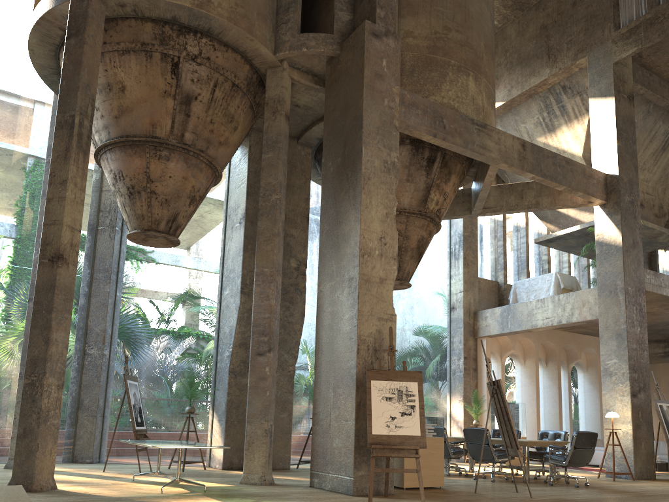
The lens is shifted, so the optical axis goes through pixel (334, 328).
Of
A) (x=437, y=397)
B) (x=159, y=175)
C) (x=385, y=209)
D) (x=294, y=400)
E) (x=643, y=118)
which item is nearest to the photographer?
(x=385, y=209)

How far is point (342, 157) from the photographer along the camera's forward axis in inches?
322

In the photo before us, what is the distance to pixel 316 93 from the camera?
9.83m

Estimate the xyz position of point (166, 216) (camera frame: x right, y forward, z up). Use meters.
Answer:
(-2.58, 8.85, 1.72)

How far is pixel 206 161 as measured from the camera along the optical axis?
898cm

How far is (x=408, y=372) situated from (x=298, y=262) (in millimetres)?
4711

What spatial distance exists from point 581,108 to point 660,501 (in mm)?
10219

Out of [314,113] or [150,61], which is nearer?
[150,61]

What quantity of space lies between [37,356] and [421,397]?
179 inches

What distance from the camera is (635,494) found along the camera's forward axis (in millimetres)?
8360

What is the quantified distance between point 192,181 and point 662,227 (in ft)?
44.7

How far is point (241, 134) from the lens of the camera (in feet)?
31.4

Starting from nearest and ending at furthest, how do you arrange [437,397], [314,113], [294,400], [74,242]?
[74,242], [314,113], [294,400], [437,397]

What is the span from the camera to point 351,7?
8.77 m

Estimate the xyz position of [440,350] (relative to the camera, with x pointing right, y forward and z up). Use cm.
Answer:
(1063, 5786, -222)

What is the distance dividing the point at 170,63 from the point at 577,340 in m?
14.1

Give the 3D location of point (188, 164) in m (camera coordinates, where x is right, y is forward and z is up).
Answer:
(-2.23, 8.76, 2.51)

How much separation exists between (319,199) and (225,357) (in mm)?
42123

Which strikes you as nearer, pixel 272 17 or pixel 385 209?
pixel 385 209

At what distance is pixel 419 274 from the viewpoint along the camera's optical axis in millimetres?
60321

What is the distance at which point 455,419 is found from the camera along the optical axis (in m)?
15.3

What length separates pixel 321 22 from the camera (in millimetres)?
11022

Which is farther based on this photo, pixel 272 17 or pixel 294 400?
pixel 294 400
